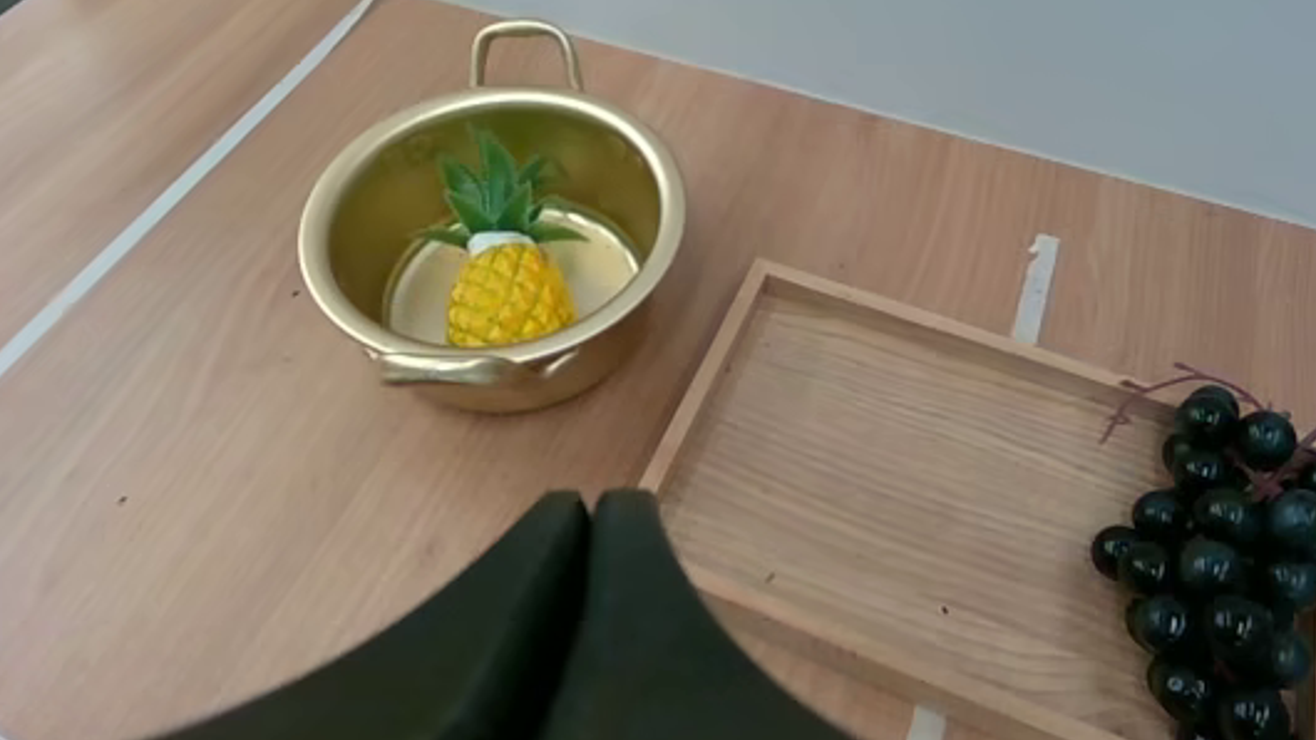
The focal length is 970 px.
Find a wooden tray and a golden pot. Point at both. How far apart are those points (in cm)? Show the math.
Wooden tray: at (887, 480), depth ≈ 42.3 cm
Golden pot: at (381, 281), depth ≈ 46.0 cm
Gap in the image plane ≈ 25.1 cm
Depth gap = 46.0 − 42.3 = 3.7 cm
Distance = √(gap in the image plane² + depth gap²) = √(25.1² + 3.7²) = 25.4 cm
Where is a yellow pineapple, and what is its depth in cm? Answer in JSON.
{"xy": [507, 299], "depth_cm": 42.6}
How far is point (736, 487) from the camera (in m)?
0.420
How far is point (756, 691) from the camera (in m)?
0.070
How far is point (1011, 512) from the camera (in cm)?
41.3
